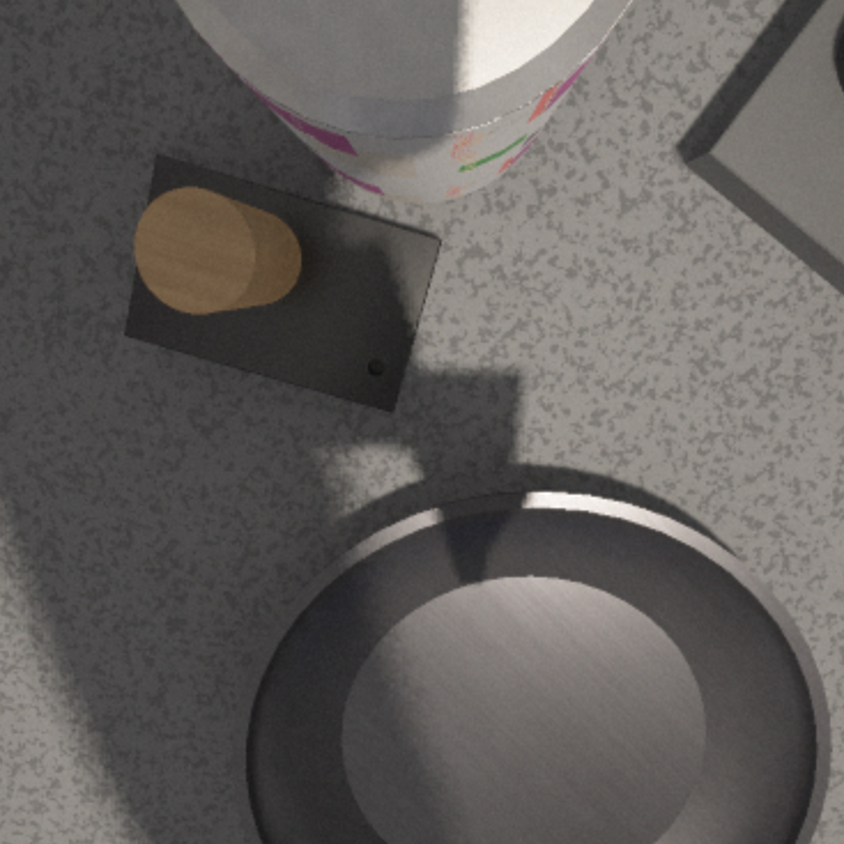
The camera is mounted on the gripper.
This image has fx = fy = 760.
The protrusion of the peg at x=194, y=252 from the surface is 53 mm.
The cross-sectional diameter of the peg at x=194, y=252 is 25 mm.
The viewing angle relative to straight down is 11°.
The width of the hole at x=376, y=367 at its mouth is 5 mm.
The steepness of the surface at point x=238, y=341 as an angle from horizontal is 0°.
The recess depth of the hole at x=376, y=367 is 8 mm.
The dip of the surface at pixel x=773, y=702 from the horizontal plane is 28°.
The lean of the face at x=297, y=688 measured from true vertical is 67°.
